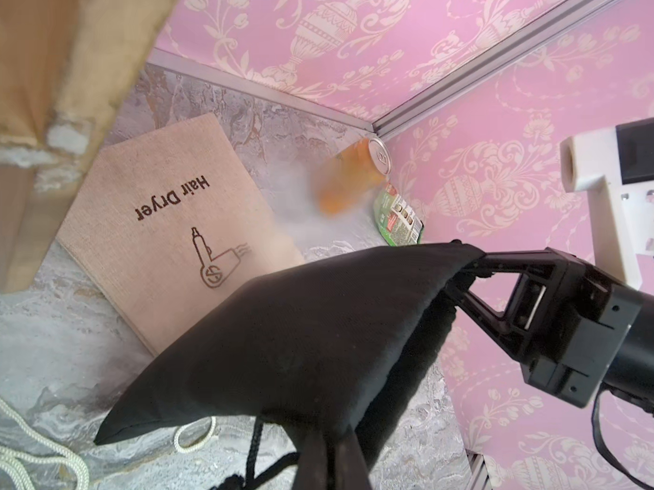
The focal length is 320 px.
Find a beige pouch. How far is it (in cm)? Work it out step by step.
Position in the image: (169, 232)
Opposite edges: (90, 276), (249, 175)
Span in the image = √((249 - 90)² + (276 - 175)²) = 188 px
True span ≈ 20.2 cm
Distance = focal length × true span / span in the image = 320 × 20.2 / 188 = 34.4 cm
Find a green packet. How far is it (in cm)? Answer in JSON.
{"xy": [399, 223], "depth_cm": 64.0}
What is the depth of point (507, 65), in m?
0.58
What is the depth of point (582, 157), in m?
0.18
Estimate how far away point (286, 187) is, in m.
0.46
